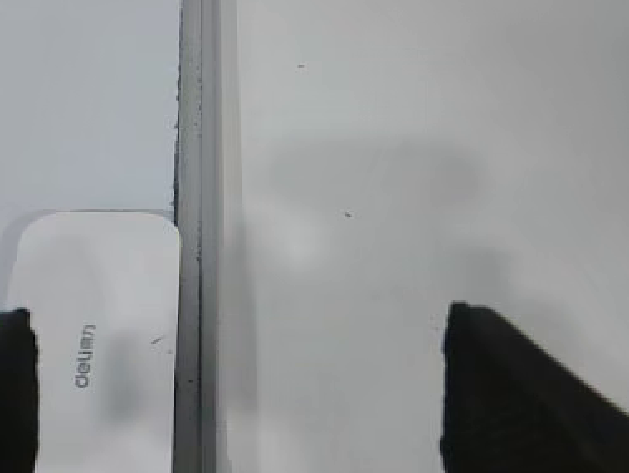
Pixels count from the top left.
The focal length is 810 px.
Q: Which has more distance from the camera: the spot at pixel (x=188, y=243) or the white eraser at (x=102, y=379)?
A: The spot at pixel (x=188, y=243) lies farther out.
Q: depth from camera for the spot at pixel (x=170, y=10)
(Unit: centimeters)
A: Somewhere near 42.8 centimeters.
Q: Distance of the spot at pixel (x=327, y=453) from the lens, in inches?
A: Roughly 12.9 inches.
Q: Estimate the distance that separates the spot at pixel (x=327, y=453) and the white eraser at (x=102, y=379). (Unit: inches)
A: ~3.7 inches
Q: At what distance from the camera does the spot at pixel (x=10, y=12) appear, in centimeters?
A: Maybe 41.6 centimeters.
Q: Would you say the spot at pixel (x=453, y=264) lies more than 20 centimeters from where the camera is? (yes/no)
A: Yes.
